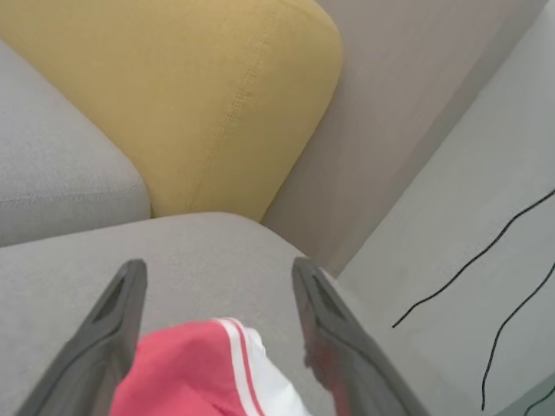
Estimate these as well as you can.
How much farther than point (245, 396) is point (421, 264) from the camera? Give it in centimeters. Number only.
74
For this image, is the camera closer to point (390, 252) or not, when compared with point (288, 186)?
no
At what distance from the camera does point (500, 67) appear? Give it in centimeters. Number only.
89
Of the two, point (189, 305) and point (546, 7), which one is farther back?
point (546, 7)
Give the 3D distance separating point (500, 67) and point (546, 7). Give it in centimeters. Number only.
13
